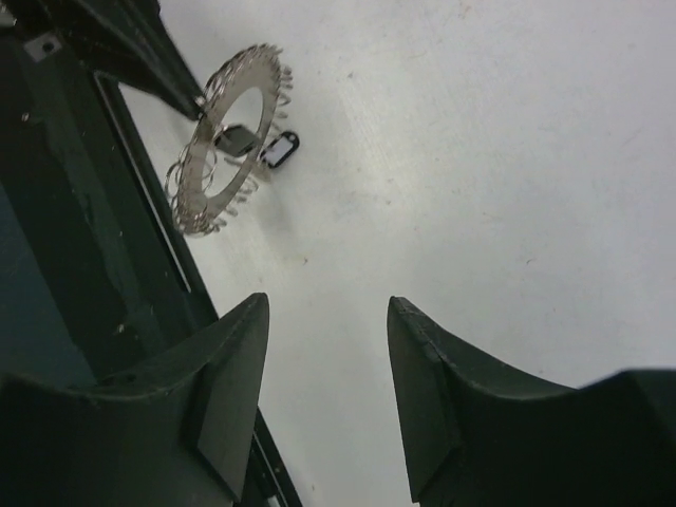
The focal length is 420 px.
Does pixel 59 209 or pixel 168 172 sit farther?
pixel 59 209

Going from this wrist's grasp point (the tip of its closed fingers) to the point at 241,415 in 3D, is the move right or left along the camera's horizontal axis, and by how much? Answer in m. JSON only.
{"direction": "left", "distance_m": 0.022}

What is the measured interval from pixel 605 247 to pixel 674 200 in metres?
0.08

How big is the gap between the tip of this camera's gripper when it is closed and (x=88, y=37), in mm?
191

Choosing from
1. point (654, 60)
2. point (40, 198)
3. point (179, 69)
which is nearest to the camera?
point (179, 69)

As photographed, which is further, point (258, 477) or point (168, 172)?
point (258, 477)

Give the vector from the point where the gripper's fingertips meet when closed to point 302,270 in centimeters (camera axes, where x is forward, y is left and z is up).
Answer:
(27.6, 3.1, -0.1)

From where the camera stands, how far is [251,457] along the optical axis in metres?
0.44

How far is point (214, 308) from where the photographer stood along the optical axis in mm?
437

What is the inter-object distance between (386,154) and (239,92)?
201mm

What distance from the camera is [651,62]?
397mm

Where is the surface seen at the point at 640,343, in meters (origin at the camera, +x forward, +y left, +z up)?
(0.412, -0.305, -0.092)

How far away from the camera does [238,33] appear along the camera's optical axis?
417 mm

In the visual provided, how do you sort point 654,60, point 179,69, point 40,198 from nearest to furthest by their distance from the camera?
point 179,69 < point 654,60 < point 40,198

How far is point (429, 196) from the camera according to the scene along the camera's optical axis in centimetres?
41.5

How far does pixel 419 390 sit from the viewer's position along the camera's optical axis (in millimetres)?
99

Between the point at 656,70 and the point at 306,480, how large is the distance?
539 mm

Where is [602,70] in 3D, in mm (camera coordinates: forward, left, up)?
(400, -260, 177)

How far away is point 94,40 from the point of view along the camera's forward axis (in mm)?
213

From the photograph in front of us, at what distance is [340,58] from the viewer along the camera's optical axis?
0.41 m

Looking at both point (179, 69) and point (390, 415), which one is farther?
point (390, 415)

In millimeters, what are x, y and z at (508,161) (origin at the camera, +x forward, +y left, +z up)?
(409, -171, 90)

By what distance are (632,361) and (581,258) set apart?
0.12 m

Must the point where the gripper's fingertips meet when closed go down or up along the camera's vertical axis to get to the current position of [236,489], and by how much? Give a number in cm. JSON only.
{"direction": "down", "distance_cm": 4.1}

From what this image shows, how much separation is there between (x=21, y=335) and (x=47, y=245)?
102mm

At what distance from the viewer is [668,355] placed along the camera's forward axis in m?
0.41

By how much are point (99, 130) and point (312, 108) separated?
22.3 cm
